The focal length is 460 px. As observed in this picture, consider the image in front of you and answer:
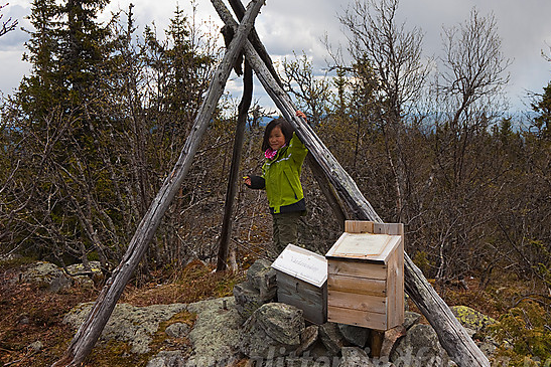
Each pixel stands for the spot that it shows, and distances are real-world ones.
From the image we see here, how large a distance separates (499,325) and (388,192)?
5393 mm

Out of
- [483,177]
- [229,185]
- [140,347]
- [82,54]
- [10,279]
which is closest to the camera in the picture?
[140,347]

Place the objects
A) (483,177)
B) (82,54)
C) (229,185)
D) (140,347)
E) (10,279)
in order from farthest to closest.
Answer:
(82,54) → (483,177) → (10,279) → (229,185) → (140,347)

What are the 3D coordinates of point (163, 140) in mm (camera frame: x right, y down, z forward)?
(-1852, -715, 7653)

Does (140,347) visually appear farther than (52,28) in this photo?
No

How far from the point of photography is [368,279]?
3.42 meters

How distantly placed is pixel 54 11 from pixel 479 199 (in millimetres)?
10493

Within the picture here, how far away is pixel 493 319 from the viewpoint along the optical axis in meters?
5.04

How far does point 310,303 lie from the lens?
407 cm

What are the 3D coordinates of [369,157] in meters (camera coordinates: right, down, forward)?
(1.74, -0.49, 8.68)

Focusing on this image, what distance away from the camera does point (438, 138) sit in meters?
8.59

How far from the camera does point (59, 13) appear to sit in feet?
37.2

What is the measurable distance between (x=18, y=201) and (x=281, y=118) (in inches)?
147

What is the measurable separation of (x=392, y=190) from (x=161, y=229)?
415 centimetres

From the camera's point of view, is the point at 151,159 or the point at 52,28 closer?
the point at 151,159

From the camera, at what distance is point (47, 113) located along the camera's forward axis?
10.2 meters

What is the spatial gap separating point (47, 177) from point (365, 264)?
5.61m

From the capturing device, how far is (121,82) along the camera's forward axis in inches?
266

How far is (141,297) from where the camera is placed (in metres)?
6.21

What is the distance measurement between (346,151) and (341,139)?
0.24 metres

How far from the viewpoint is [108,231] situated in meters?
7.48

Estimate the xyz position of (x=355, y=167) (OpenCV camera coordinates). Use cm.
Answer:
(143, -29, 837)

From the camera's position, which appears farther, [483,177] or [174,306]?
[483,177]
